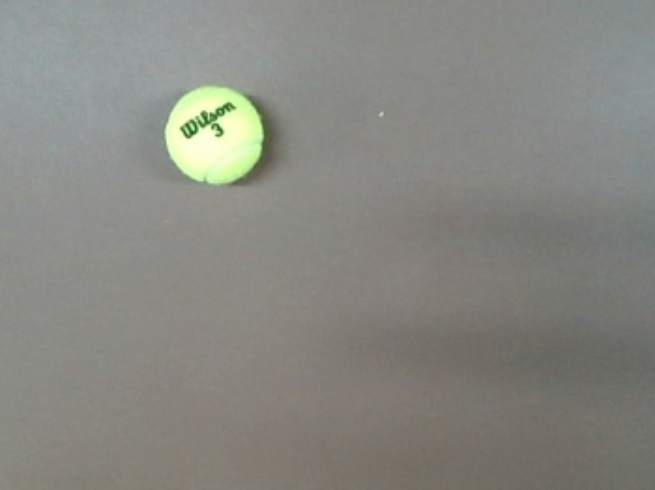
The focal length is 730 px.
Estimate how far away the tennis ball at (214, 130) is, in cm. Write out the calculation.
Physical span ≈ 6.7 cm
Endpoints: (214, 86), (214, 184)
Apparent span = 184 - 86 = 98 px
Distance from the camera = focal length × physical span / apparent span = 730 × 6.7 / 98 = 49.9 cm
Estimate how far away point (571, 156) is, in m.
0.55
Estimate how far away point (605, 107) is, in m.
0.54
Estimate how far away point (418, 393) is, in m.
0.59
